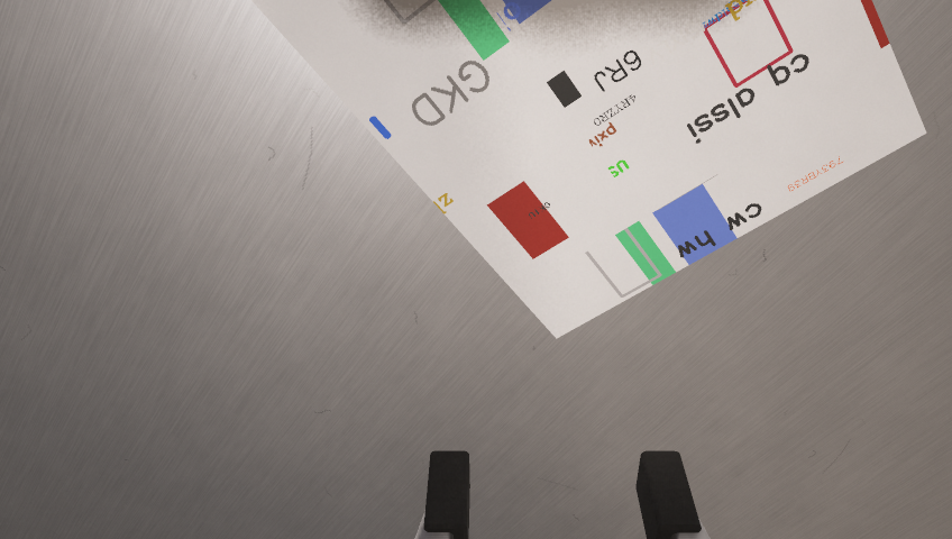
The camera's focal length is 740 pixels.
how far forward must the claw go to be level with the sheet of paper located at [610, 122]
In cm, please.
24.3 cm

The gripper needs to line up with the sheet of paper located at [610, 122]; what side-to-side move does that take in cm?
right 4.6 cm

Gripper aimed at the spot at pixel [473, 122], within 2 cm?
no

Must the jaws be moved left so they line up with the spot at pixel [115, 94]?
yes

